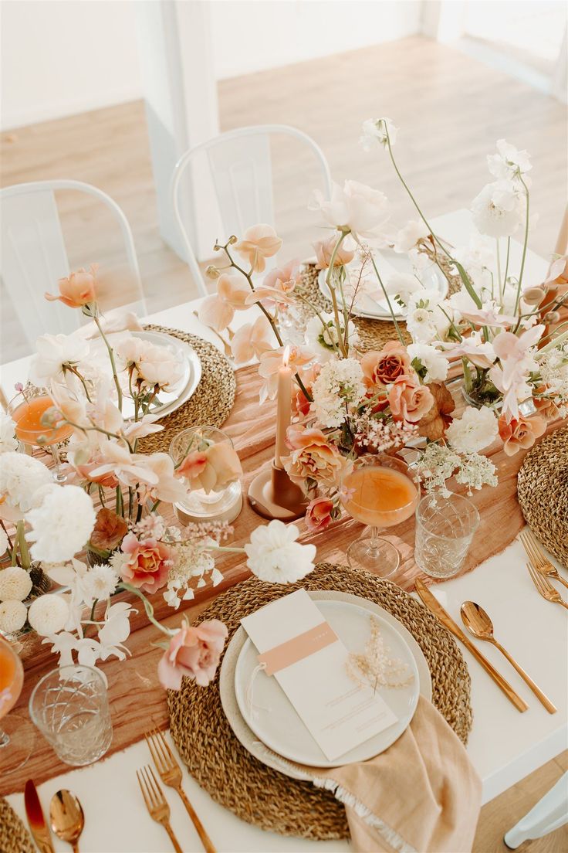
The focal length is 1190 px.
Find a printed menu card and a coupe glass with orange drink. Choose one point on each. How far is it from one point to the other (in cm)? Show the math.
Printed menu card: pixel (316, 673), depth: about 143.7 cm
Coupe glass with orange drink: pixel (378, 508), depth: about 154.8 cm
Difference across the image: about 20.8 cm
Depth difference = 154.8 - 143.7 = 11.1 cm
Total distance = sqrt(difference across the image^2 + depth difference^2) = sqrt(20.8^2 + 11.1^2) = 23.6 cm
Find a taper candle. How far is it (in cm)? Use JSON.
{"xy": [282, 409], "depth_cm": 150.9}
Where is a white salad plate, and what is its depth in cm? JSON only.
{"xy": [281, 712], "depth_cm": 140.0}
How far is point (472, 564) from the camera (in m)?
1.594
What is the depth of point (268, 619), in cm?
148.7
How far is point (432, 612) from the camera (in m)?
1.522
